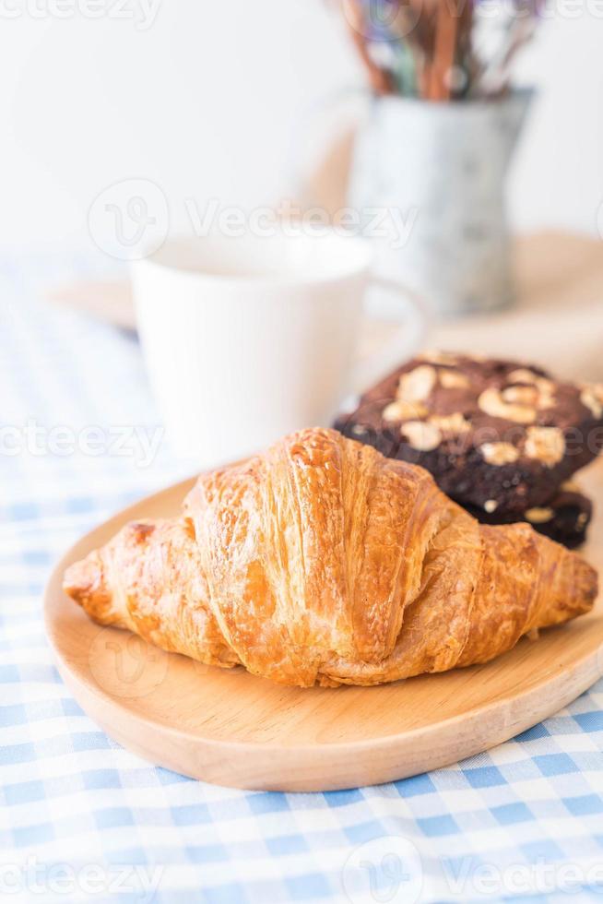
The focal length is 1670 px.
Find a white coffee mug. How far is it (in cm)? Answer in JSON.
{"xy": [259, 335], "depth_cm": 61.3}
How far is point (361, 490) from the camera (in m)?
0.499
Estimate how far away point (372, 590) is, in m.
0.485
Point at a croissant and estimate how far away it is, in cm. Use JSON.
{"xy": [329, 573], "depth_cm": 48.1}
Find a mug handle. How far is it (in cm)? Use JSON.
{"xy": [397, 340], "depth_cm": 66.9}
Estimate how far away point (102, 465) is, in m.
0.647
